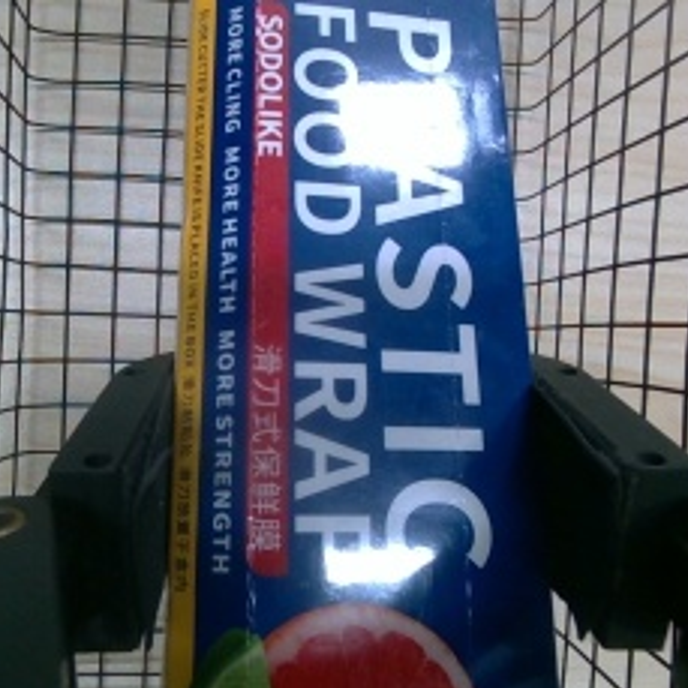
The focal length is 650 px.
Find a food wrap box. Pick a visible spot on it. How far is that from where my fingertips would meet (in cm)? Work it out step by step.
Where the fingertips would meet: at (338, 404), depth: about 11.4 cm
Food wrap box: at (359, 608), depth: about 7.6 cm
Forward = object depth - fingertip depth = 7.6 - 11.4 = -3.8 cm
Right of the fingertips: about -0.1 cm
Down from the fingertips: about 2.1 cm
Distance = sqrt(forward^2 + right^2 + down^2) = sqrt((-3.8)^2 + (-0.1)^2 + 2.1^2) = 4.3 cm
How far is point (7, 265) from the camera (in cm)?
18.0
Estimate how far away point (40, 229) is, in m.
0.181
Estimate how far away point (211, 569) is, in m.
0.077
